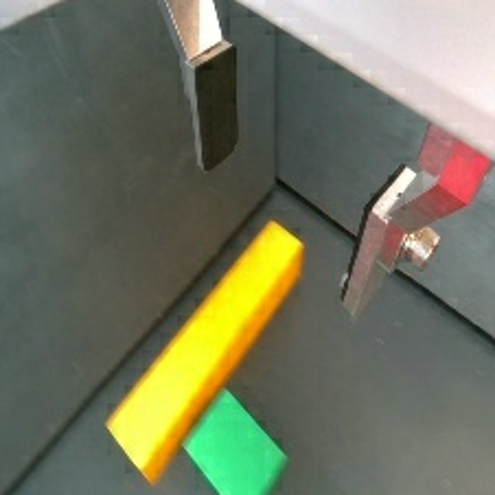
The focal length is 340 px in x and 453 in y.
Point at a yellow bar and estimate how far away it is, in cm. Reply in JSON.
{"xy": [152, 421], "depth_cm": 25.1}
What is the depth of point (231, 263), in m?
0.362
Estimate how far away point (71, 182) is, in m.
0.279
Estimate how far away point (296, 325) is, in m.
0.330
